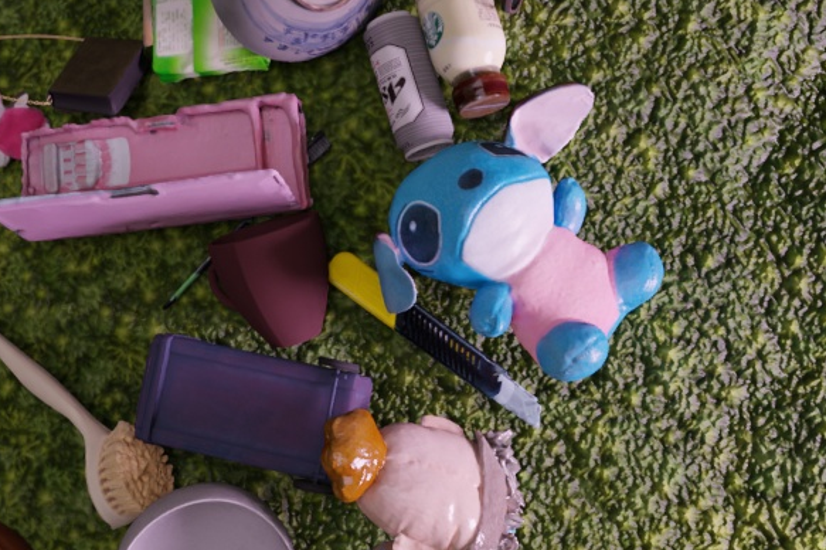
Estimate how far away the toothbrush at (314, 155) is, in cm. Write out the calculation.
Opposite edges: (328, 138), (162, 306)
Physical size across the view ≈ 18.5 cm
Size in the image = √((328 − 162)² + (306 − 138)²) = 236 px
Focal length ≈ 1300 px
Depth = focal length × physical size / size in the image = 1300 × 18.5 / 236 = 101.9 cm
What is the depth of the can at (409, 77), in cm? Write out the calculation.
Opposite edges: (385, 13), (432, 156)
Physical size across the view ≈ 11.3 cm
Size in the image = √((432 − 385)² + (156 − 13)²) = 151 px
Depth = focal length × physical size / size in the image = 1300 × 11.3 / 151 = 97.3 cm
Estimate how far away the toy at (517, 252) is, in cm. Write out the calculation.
Opposite edges: (468, 142), (566, 382)
Physical size across the view ≈ 18.5 cm
Size in the image = √((566 − 468)² + (382 − 142)²) = 259 px
Depth = focal length × physical size / size in the image = 1300 × 18.5 / 259 = 92.9 cm
